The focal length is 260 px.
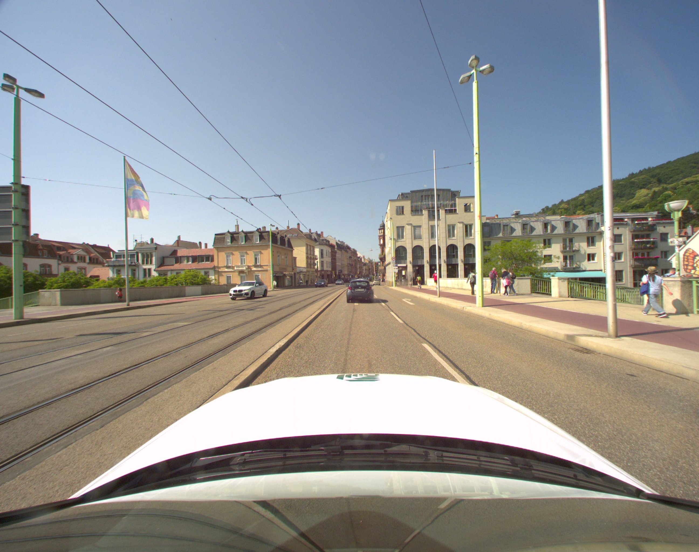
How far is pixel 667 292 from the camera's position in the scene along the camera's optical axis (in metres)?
7.59

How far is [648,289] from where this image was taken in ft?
25.6

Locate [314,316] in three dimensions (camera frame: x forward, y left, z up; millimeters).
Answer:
(10133, 1544, -1586)

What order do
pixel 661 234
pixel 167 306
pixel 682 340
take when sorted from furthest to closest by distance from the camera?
pixel 661 234 → pixel 167 306 → pixel 682 340

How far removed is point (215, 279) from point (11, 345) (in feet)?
147

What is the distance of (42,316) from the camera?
1299cm

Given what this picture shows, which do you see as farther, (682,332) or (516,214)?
(516,214)

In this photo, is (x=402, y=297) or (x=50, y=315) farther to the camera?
(x=402, y=297)

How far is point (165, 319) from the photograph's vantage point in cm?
1052

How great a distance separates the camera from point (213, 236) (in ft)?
161

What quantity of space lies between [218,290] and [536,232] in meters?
49.5

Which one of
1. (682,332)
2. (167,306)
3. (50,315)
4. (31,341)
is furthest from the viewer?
(167,306)

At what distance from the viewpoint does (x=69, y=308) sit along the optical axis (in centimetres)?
1635

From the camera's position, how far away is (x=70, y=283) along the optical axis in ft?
129

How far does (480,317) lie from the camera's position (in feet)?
32.5

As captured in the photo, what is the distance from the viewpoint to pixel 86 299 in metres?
18.9

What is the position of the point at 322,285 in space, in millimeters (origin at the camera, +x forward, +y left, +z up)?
(51381, 6187, -2116)

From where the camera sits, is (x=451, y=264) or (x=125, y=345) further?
(x=451, y=264)

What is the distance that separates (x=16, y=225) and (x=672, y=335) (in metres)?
23.1

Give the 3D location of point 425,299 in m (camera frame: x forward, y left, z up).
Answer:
(18.61, -5.05, -1.75)

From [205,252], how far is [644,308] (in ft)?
193

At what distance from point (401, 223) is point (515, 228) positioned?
63.1ft

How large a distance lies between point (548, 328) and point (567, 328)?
0.41 meters
